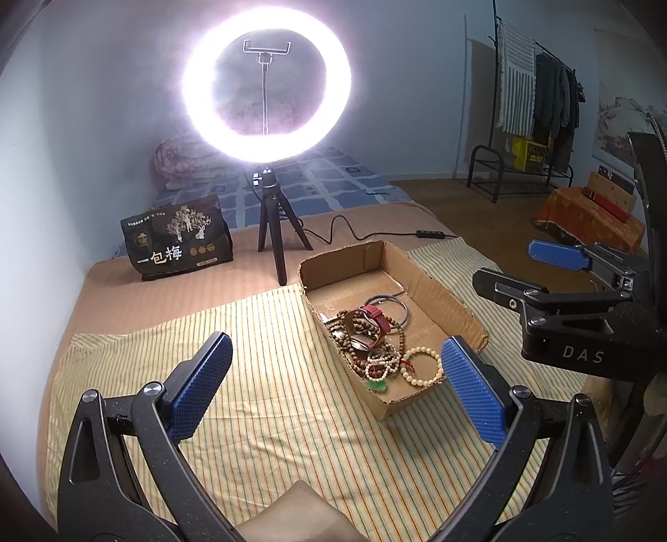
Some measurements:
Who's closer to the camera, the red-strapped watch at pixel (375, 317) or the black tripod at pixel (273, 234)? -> Looks like the red-strapped watch.
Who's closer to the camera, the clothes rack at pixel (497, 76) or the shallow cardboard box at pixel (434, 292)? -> Looks like the shallow cardboard box.
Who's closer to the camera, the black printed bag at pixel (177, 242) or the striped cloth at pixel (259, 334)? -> Looks like the striped cloth.
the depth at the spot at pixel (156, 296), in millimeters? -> It's roughly 430 millimeters from the lens.
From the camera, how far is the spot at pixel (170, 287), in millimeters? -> The camera is 454 millimeters from the spot at pixel (170, 287).
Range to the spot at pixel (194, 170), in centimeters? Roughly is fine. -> The depth is 100 centimeters.
